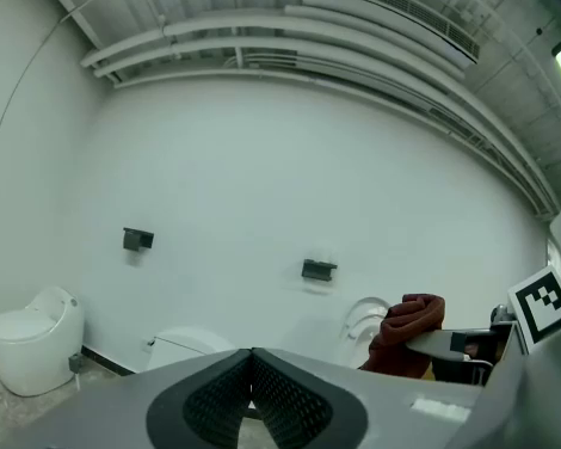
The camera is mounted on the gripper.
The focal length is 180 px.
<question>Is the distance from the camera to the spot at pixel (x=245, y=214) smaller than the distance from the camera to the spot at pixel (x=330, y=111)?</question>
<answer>Yes</answer>
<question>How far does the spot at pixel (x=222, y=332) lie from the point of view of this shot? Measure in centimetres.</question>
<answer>Approx. 91 centimeters</answer>
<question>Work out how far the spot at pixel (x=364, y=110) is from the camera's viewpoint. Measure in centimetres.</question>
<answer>Approx. 137 centimeters</answer>
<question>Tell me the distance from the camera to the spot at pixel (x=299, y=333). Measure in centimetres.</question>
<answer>Approx. 96 centimeters</answer>
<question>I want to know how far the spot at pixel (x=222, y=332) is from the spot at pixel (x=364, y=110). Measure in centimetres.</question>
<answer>Approx. 195 centimeters</answer>
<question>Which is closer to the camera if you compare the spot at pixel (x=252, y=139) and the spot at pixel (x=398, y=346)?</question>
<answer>The spot at pixel (x=398, y=346)</answer>
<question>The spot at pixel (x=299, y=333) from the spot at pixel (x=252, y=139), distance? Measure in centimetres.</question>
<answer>Approx. 130 centimeters</answer>
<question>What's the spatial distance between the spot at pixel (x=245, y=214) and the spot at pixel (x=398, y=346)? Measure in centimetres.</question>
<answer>Approx. 101 centimeters</answer>
